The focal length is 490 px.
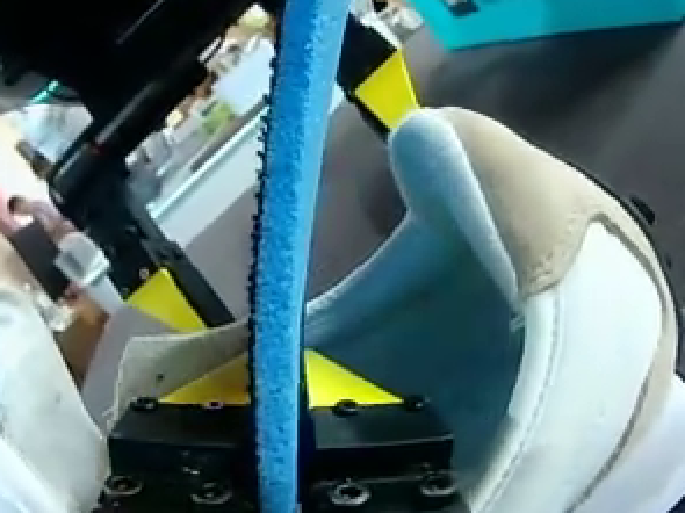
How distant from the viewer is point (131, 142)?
0.575ft

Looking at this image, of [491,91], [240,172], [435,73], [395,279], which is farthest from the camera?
[240,172]

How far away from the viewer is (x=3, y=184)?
3729 mm

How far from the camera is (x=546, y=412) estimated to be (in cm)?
8.0

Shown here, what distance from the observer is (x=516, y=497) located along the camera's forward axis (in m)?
0.079

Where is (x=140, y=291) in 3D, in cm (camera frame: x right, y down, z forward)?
(-6.9, 1.4, 15.9)

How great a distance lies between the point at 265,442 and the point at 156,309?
0.329 ft

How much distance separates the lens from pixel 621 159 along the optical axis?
0.219 m

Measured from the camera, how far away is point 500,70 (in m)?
0.408

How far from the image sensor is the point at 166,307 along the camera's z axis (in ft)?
0.524

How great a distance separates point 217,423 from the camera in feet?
0.273

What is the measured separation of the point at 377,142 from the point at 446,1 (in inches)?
6.79

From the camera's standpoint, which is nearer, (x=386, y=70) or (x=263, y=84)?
(x=386, y=70)

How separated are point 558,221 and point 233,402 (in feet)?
0.233

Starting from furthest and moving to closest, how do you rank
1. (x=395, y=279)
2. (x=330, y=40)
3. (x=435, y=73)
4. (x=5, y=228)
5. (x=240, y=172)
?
(x=5, y=228), (x=240, y=172), (x=435, y=73), (x=395, y=279), (x=330, y=40)

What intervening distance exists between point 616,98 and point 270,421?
0.277 metres

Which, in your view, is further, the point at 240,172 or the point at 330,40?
the point at 240,172

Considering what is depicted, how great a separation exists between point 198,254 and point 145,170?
1.489 metres

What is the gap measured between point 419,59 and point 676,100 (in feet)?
1.548

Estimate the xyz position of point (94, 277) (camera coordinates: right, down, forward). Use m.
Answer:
(-0.673, 0.076, 1.219)

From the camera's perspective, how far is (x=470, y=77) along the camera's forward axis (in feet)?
1.470

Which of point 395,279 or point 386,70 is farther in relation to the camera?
point 386,70

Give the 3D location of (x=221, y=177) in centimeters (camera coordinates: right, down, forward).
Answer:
(-30.6, -19.8, 120.2)
